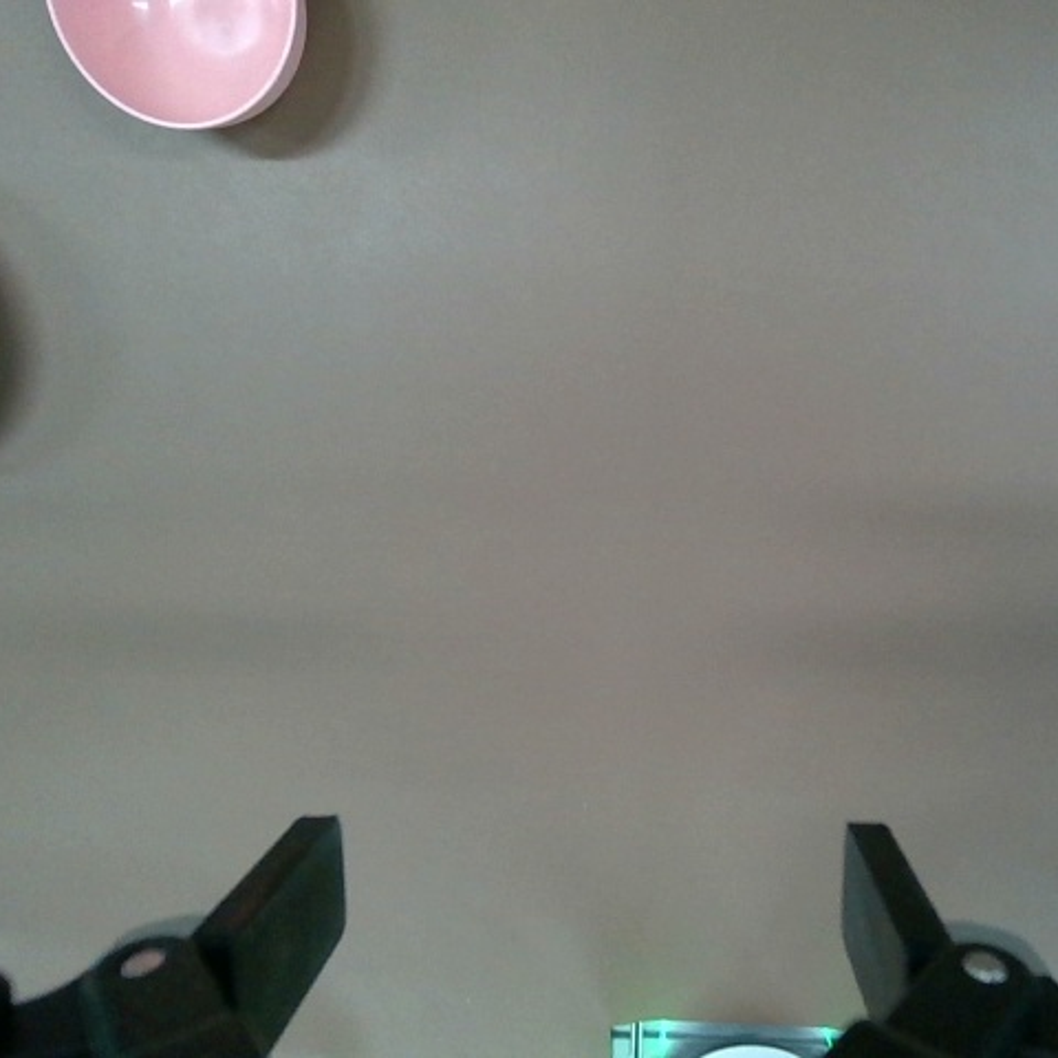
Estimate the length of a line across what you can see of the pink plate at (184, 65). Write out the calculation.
Real size ≈ 12.3 cm
Edges: (76, 65), (296, 65)
Size in pixels = 296 − 76 = 220 px
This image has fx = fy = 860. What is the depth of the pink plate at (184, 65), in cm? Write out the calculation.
Distance from the camera = focal length × real size / size in pixels = 860 × 12.3 / 220 = 48.1 cm
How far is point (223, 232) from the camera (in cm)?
53.4
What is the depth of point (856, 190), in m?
0.516
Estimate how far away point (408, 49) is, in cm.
50.4
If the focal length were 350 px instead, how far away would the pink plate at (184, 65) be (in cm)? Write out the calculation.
Distance from the camera = focal length × real size / size in pixels = 350 × 12.3 / 220 = 19.6 cm
